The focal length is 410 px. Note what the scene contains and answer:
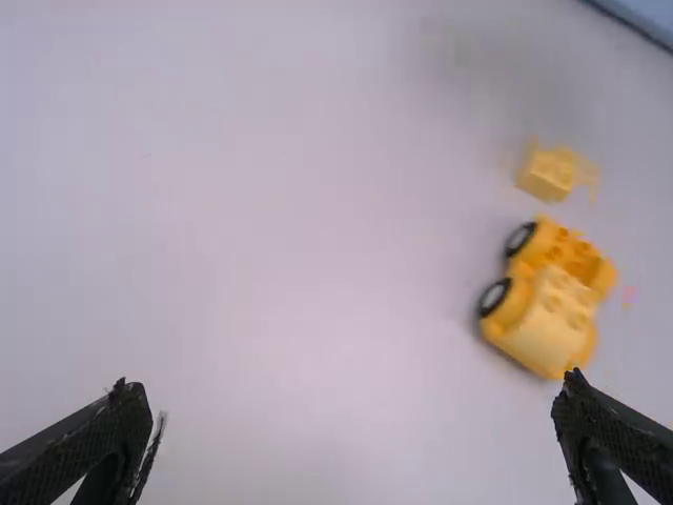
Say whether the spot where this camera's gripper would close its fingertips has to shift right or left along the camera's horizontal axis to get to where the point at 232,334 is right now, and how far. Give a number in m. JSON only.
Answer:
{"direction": "left", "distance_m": 0.059}

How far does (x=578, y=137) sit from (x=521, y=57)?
9.1cm

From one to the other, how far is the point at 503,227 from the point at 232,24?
9.64 inches

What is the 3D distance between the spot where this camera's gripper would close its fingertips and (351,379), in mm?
125

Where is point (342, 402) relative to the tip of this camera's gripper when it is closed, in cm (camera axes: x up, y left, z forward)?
(-4.0, 0.2, 11.5)

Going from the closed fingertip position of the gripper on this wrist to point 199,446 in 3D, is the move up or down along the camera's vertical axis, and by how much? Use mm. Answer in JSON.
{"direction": "down", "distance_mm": 53}

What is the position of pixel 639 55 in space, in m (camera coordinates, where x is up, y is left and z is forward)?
(0.203, -0.297, 0.410)

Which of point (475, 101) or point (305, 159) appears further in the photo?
point (475, 101)

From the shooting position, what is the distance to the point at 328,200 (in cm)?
25.7

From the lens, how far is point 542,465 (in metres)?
0.220

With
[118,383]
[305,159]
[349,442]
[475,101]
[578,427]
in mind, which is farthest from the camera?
[475,101]

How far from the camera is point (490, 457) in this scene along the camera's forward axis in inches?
8.49

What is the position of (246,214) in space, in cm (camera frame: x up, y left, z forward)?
(2.5, 5.8, 24.1)

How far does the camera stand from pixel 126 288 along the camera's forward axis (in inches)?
8.20

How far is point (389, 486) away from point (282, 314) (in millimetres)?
101

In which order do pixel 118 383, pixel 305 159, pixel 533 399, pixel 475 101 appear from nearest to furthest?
pixel 118 383
pixel 533 399
pixel 305 159
pixel 475 101

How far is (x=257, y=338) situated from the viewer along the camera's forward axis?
0.700 feet

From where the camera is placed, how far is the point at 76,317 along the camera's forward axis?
19.8 centimetres

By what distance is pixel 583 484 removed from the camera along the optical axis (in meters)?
0.084

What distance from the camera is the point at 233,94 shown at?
27.5cm

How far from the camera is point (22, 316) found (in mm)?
192

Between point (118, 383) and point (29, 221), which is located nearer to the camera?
point (118, 383)

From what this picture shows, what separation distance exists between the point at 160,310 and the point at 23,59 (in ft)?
0.609

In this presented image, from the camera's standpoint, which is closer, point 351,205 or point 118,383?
point 118,383

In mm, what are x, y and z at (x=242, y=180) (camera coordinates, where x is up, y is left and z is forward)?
(46, 63, 250)

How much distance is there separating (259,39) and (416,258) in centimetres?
20.0

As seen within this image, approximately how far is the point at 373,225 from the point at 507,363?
11.4cm
